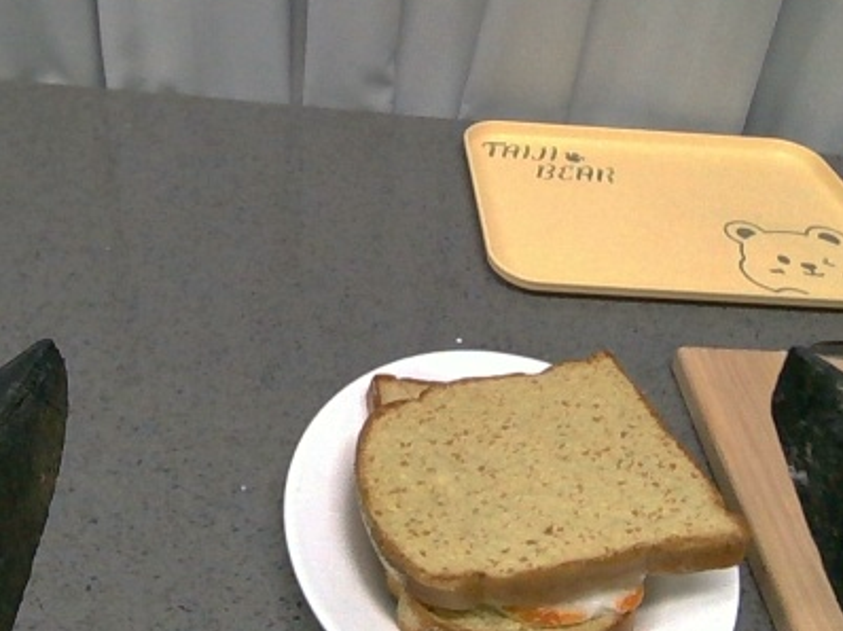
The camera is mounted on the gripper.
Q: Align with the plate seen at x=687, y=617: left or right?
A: right
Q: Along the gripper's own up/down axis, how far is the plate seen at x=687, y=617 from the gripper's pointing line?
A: down: 0.243 meters
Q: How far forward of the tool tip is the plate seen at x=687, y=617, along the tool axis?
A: 0.137 meters
